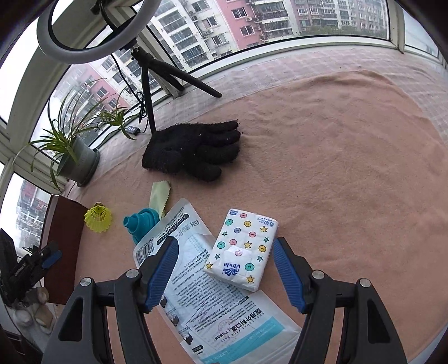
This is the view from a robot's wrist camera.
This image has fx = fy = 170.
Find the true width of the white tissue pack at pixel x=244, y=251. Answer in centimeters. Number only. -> 5.2
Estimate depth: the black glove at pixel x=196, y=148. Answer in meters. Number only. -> 0.249
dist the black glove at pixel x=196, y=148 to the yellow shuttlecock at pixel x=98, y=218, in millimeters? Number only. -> 251
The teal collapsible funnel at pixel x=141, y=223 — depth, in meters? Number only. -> 0.229
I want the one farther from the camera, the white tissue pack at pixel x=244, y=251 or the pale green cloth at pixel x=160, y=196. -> pale green cloth
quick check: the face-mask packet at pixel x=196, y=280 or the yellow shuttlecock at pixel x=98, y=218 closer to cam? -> face-mask packet
